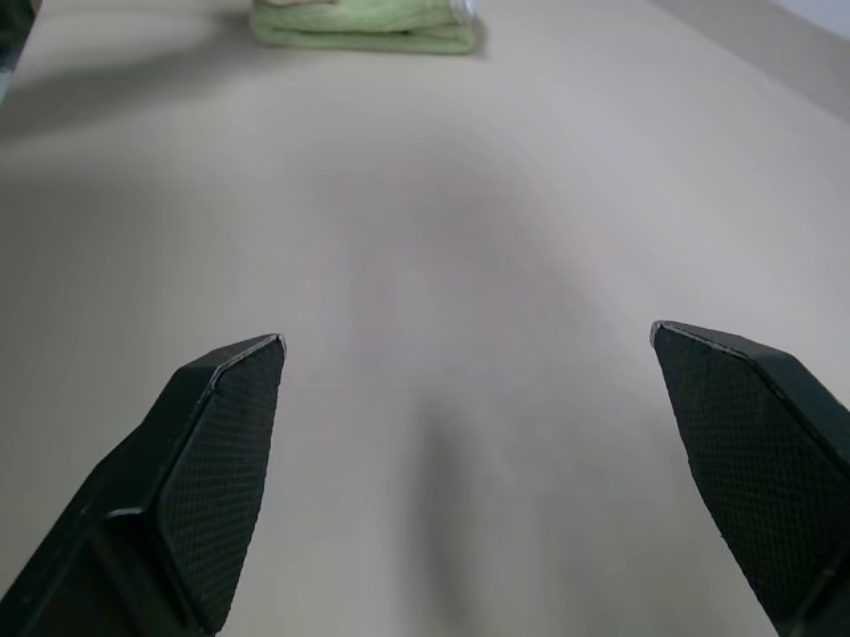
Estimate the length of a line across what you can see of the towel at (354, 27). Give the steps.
Real size: about 15.8 cm
Edges: (254, 27), (470, 27)
Size in pixels = 470 - 254 = 216 px
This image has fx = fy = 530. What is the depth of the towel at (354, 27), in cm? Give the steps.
Depth = focal length * real size / size in pixels = 530 * 15.8 / 216 = 38.8 cm
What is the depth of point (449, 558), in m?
0.145
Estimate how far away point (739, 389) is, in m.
0.075
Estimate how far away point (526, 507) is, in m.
0.154
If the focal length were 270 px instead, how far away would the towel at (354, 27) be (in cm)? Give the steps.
Depth = focal length * real size / size in pixels = 270 * 15.8 / 216 = 19.8 cm
